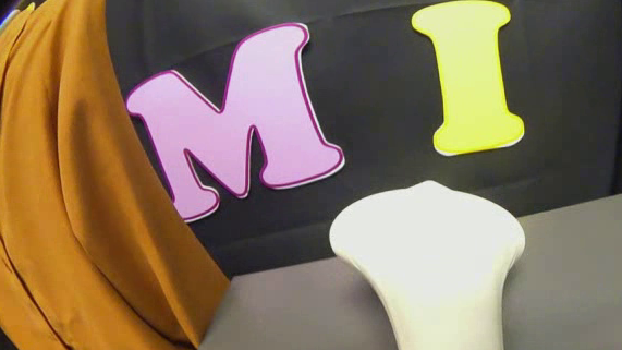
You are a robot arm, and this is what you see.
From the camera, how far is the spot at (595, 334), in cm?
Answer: It's 12.5 cm away.
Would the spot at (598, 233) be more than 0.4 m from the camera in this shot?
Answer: No.
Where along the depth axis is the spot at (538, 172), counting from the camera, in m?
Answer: The camera is 0.592 m from the spot at (538, 172).
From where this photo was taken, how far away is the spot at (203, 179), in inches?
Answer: Close to 26.6 in.
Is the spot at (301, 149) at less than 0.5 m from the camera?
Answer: No.
